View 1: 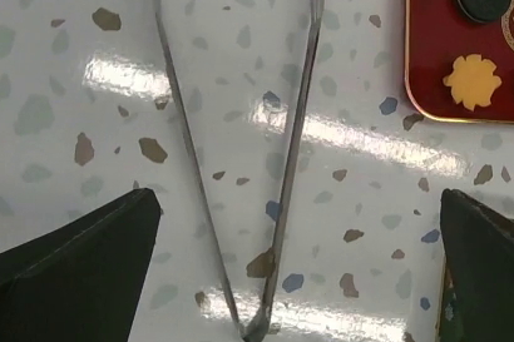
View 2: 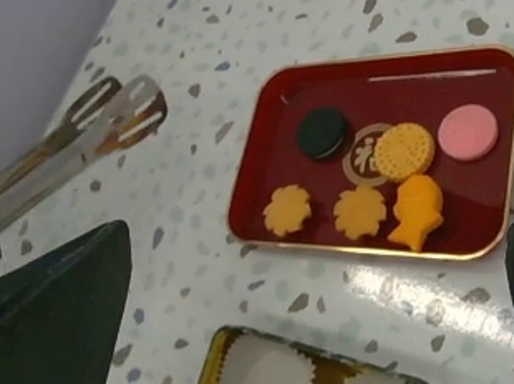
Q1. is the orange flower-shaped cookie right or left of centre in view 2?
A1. right

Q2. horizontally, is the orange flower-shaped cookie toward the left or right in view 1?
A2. right

